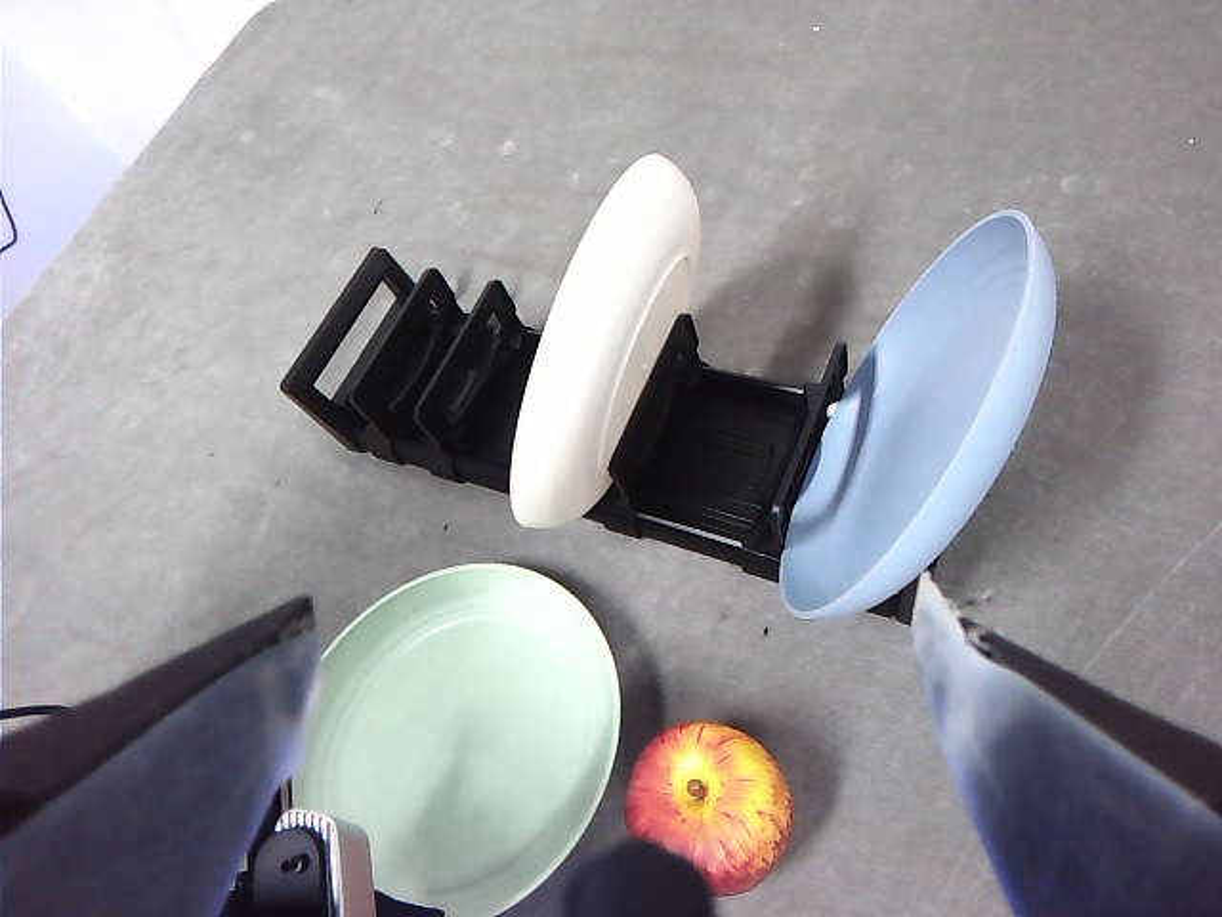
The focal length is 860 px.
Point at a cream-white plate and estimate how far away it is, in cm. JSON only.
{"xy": [602, 344], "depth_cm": 34.8}
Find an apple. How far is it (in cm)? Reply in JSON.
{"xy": [707, 805], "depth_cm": 36.6}
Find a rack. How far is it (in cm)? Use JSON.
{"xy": [707, 449], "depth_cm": 51.4}
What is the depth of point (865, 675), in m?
0.432
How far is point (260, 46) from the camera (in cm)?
91.3
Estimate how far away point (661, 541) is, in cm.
50.2
